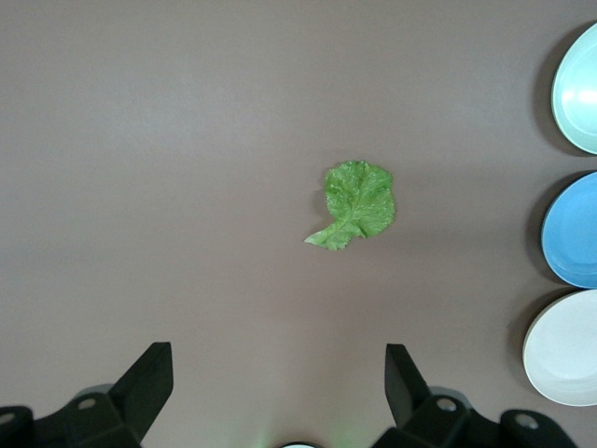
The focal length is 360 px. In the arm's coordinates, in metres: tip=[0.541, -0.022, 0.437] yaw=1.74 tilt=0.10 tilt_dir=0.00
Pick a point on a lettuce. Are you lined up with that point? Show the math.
Lettuce: at (359, 196)
Spot straight below the gripper: (299, 214)
Gap right in the image ≈ 0.096 m
Gap up in the image ≈ 0.030 m
Image right, in the arm's axes = (cos(yaw), sin(yaw)) = (cos(1.74), sin(1.74)) = (-0.168, 0.986)
Image up, in the arm's axes = (-sin(yaw), cos(yaw)) = (-0.986, -0.168)
Move = gap right · image right + gap up · image up = 0.096 · (-0.168, 0.986) + 0.030 · (-0.986, -0.168) = (-0.046, 0.090) m
Target = tip + move = (0.541, -0.022) + (-0.046, 0.090) = (0.495, 0.068) m
Distance to move = √((-0.046)² + 0.090²) = 0.101 m
Lined up (within 0.02 m)? 0.101 ≥ 0.02, so no
